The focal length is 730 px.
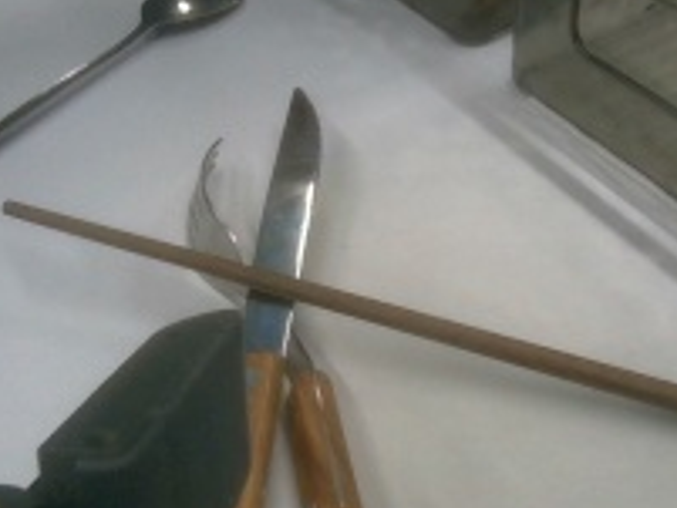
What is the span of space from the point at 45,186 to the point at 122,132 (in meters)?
0.04

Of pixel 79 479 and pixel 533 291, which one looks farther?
pixel 533 291

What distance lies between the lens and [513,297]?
21.2 cm

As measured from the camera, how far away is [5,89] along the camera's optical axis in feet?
1.02

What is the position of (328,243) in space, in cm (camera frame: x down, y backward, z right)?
(-0.3, -23.5, -0.3)

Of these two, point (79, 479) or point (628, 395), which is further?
point (628, 395)

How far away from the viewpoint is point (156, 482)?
0.07 m

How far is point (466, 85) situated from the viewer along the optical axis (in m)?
0.29

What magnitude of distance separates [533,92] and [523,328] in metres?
0.11

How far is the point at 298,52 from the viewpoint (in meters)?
0.31

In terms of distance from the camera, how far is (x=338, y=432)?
6.87 inches

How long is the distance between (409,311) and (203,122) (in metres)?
0.13

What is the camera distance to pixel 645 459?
172 mm

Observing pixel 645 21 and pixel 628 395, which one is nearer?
pixel 628 395

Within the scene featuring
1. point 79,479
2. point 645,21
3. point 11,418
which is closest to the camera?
point 79,479

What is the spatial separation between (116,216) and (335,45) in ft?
0.40

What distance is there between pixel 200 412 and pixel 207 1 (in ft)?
0.94

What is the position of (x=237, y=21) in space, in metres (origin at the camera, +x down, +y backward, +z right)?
(-0.101, -0.334, -0.043)

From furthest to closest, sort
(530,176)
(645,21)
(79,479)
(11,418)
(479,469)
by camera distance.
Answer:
1. (645,21)
2. (530,176)
3. (11,418)
4. (479,469)
5. (79,479)

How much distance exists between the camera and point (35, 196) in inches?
10.42

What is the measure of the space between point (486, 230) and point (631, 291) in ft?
0.16

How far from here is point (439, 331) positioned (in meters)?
0.20

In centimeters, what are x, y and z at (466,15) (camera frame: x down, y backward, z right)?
(-9.5, -29.6, 5.2)
